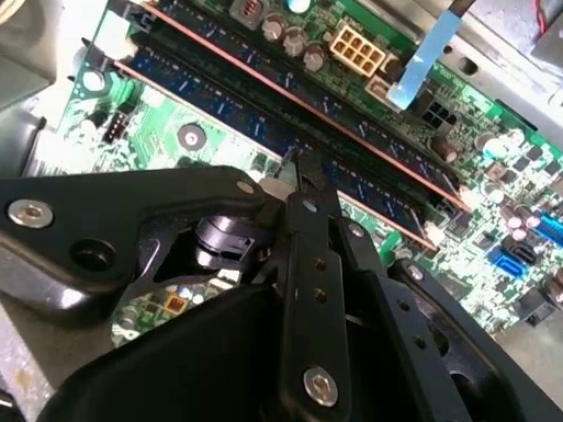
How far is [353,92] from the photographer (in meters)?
0.168

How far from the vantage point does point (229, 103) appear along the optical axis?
0.519ft

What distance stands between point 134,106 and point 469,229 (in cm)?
15.8

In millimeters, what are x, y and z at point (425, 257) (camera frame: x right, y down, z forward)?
(70, 22, 210)

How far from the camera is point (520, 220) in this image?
0.645 feet

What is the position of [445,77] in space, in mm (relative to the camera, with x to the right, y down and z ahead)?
(64, -52, 166)

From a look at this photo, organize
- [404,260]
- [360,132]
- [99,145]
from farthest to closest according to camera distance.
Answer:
1. [99,145]
2. [360,132]
3. [404,260]

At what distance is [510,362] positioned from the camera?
3.80 inches

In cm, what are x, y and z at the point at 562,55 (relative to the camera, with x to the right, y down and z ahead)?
(10.5, -5.8, 15.6)

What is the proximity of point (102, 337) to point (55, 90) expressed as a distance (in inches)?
5.83

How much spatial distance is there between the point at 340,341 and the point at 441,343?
0.043 metres

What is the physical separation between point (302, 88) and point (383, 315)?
91mm

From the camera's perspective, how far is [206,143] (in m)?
0.182

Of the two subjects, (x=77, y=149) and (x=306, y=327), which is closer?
(x=306, y=327)

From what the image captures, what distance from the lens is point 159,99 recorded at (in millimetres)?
173

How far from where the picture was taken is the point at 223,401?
6.3 centimetres

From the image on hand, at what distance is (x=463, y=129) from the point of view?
0.177 m

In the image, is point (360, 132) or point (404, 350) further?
point (360, 132)

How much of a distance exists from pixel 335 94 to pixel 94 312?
128 millimetres

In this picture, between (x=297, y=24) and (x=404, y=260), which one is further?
(x=297, y=24)

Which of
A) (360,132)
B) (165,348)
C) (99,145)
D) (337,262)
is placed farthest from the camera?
(99,145)

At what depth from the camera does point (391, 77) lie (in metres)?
0.152

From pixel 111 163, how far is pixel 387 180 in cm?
12.0
